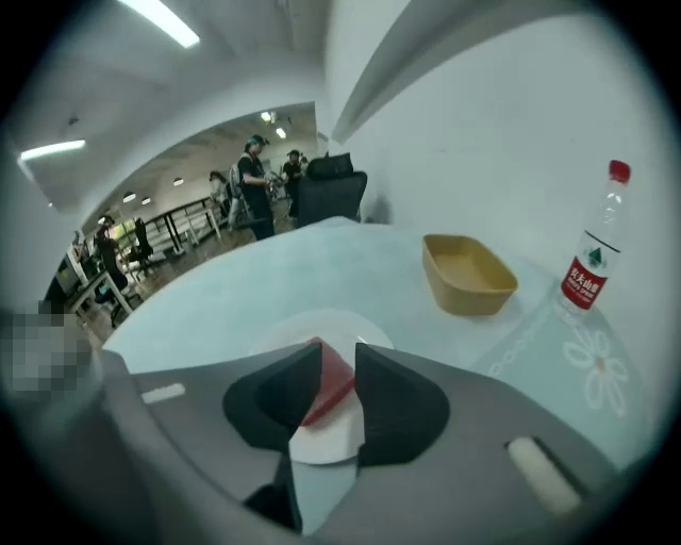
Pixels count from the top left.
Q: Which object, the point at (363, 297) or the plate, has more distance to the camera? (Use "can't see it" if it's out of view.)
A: It's the point at (363, 297).
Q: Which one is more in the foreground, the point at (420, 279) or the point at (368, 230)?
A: It looks like the point at (420, 279) is nearer.
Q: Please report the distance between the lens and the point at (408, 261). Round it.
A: It's roughly 30 cm from the lens.
